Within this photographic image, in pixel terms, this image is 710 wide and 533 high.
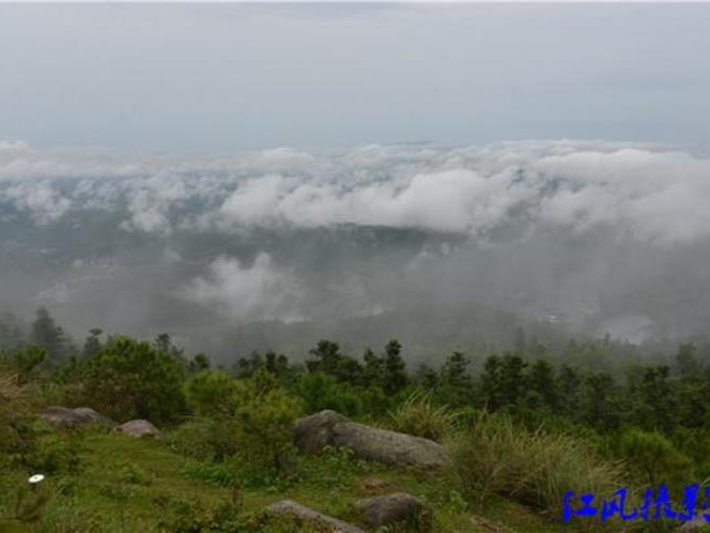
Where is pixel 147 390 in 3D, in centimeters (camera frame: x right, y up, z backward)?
(-455, -271, -1464)

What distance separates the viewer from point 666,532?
7.88 metres

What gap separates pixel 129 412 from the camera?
14.5 m

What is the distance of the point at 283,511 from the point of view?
6594mm

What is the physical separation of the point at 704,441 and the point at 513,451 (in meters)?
17.5

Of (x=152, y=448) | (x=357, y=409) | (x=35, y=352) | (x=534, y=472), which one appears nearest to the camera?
(x=534, y=472)

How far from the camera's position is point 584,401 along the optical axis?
46.5 meters

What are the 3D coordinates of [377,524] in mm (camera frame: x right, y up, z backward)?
(239, -2669, -6835)

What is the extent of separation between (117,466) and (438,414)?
5.56m

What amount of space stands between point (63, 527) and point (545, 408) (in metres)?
31.1

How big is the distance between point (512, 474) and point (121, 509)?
4.82 meters

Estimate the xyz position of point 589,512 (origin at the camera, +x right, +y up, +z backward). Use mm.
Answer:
(2811, -2940, -7858)

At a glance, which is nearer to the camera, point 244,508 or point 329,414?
point 244,508

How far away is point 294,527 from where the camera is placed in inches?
236

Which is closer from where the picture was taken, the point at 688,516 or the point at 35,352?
the point at 688,516

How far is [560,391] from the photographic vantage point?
47625 mm

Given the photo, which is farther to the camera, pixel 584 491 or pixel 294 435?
pixel 294 435

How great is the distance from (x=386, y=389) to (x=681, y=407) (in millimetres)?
19609

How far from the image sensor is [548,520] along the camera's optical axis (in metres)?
8.07

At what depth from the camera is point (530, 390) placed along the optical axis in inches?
1614

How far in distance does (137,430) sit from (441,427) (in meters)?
5.44

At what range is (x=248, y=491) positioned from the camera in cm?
829

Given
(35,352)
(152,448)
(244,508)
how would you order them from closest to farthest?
(244,508)
(152,448)
(35,352)
